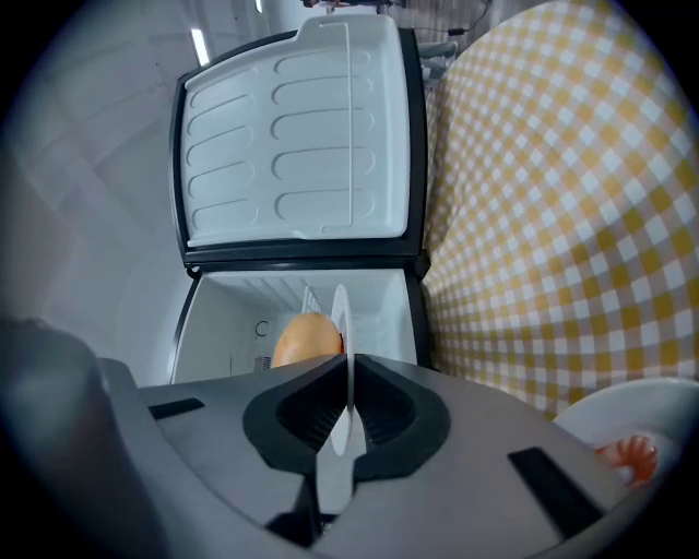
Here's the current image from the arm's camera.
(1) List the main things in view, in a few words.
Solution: Open white box, checkered cloth, rounded orange object, white bowl, gripper
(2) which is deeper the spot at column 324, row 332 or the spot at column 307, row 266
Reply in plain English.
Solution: Given the spot at column 324, row 332 and the spot at column 307, row 266, the farther one from the lens is the spot at column 307, row 266.
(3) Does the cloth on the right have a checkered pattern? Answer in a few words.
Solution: Yes, it is checkered.
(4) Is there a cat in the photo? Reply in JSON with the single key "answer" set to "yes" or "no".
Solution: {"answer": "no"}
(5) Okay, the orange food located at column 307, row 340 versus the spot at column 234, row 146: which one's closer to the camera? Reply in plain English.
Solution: Checking the orange food located at column 307, row 340 against the spot at column 234, row 146, the one with less depth is the orange food located at column 307, row 340.
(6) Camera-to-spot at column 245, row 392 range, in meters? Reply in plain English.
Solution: The range from the camera to the spot at column 245, row 392 is 0.052 m.
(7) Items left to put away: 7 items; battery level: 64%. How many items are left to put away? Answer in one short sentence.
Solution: There are 7 items left to put away.
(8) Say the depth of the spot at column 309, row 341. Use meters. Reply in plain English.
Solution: The camera depth at the spot at column 309, row 341 is 0.122 m.
